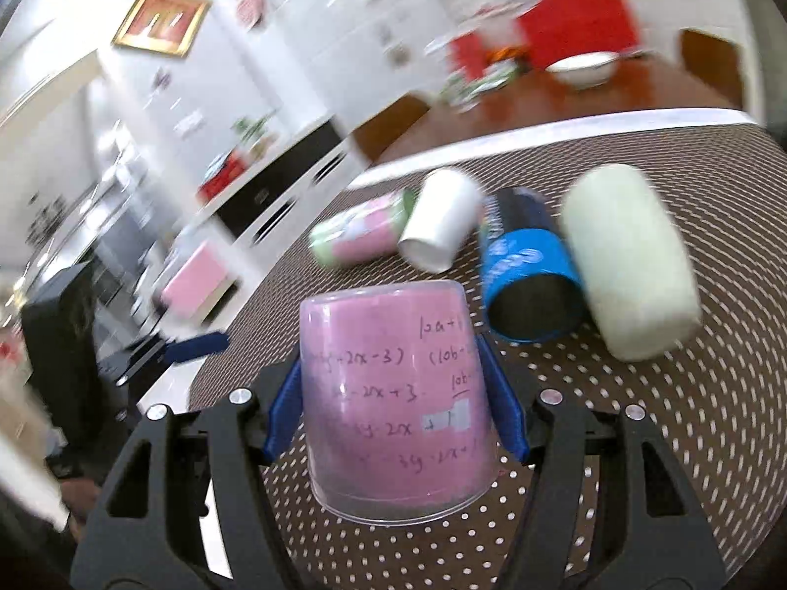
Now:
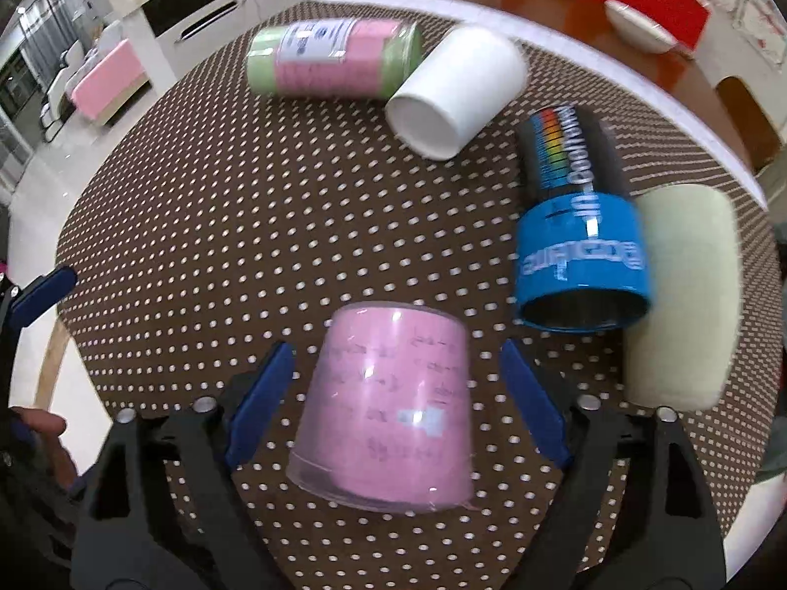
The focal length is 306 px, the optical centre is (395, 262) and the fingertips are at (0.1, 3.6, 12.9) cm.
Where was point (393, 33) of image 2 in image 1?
[390, 202]
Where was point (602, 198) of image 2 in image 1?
[508, 235]
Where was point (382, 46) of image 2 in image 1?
[386, 214]
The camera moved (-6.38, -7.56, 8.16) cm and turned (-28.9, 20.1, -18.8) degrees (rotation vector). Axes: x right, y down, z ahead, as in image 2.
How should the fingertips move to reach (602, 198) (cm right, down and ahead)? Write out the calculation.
Same point in image 1: (508, 235)
Lens distortion: too large to triangulate
Estimated depth ≈ 11.1 cm
Right of the camera ≈ 9.2 cm
Down from the camera ≈ -2.8 cm
Offset = (right, down, depth) − fingertips = (9.2, -2.8, 11.1) − (0.1, 3.6, 12.9) = (9.1, -6.4, -1.8) cm
Would the fingertips close on that exact spot? no
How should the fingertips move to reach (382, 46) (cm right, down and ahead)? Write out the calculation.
Same point in image 1: (386, 214)
Lens distortion: significant, but it mostly cancels in the depth
Without the rotation = (386, 214) rotated by (28.9, -20.1, 18.8) degrees = (309, -8)
Parallax in x = 309 − 382 = -73 px
Pixels from centre = 309 − 395 = -86 px
Depth = (focal length × move right − pixels from centre × move ahead) ÷ parallax = (306 × (-6.38) − (-86) × 8.16) ÷ (-73) = (-1952.28 − (-701.76)) ÷ (-73) = -1250.52 ÷ (-73) = 17.1 cm
Right of the camera ≈ -0.9 cm
Down from the camera ≈ -14.8 cm
Offset = (right, down, depth) − fingertips = (-0.9, -14.8, 17.1) − (0.1, 3.6, 12.9) = (-1.0, -18.4, 4.2) cm
Would the fingertips close on that exact spot? no
